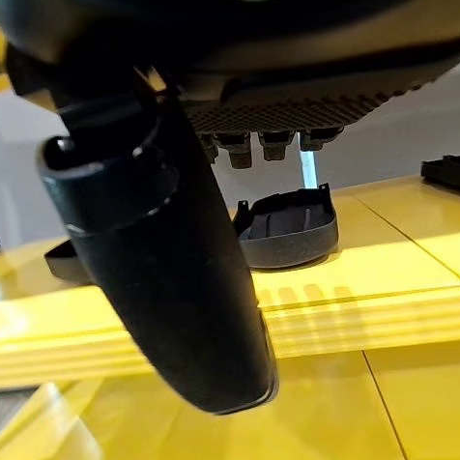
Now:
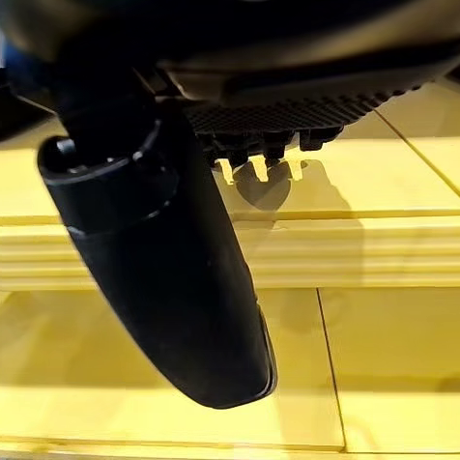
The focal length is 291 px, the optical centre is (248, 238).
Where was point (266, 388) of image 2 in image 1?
on the gripper
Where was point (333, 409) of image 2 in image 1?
out of view
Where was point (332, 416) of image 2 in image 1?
out of view
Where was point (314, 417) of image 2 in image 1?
out of view
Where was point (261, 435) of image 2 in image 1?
out of view
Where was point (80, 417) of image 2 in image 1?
out of view
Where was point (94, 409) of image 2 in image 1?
out of view
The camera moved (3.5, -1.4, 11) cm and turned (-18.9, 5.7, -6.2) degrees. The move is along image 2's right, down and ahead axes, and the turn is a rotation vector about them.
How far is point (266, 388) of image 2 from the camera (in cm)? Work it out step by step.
Same point in image 1: it moves with the camera, so can't triangulate
Estimated depth: about 8.6 cm
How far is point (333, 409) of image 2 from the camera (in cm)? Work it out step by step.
Same point in image 1: out of view, so can't triangulate
Estimated depth: about 40.0 cm
